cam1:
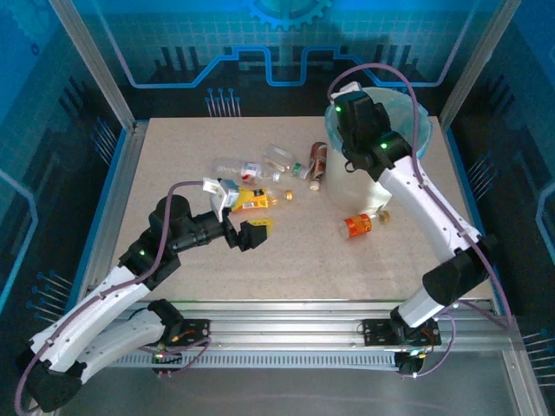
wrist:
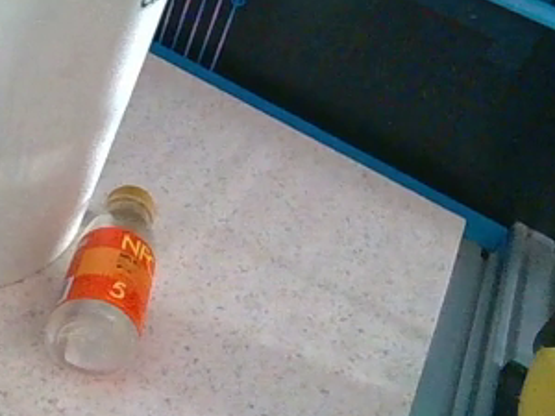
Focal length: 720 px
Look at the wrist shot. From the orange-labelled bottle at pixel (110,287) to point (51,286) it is nine centimetres.
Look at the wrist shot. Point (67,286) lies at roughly forty-five centimetres from the camera.
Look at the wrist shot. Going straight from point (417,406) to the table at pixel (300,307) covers eleven centimetres.
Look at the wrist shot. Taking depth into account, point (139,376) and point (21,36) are twenty-five centimetres apart.
